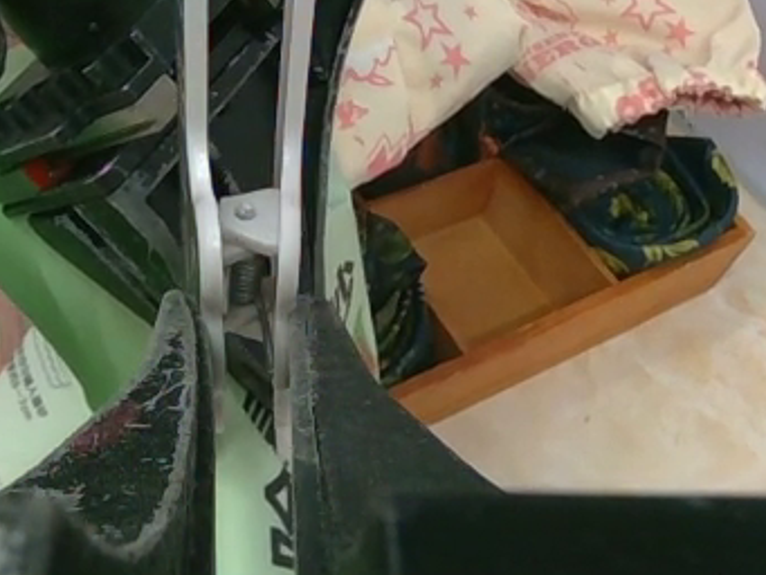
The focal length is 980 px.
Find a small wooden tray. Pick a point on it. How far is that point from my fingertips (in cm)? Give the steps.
Where the fingertips would meet: at (273, 318), depth ≈ 14.9 cm
Small wooden tray: at (493, 223), depth ≈ 49.7 cm
Ahead = object depth − fingertip depth = 49.7 − 14.9 = 34.8 cm
Right of the fingertips ≈ 10.3 cm
Down from the fingertips ≈ 0.0 cm
Straight-line distance = √(ahead² + right² + down²) = √(34.8² + 10.3² + 0.0²) = 36.3 cm
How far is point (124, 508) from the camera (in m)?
0.074
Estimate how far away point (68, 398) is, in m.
0.272
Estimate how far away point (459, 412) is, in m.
0.436
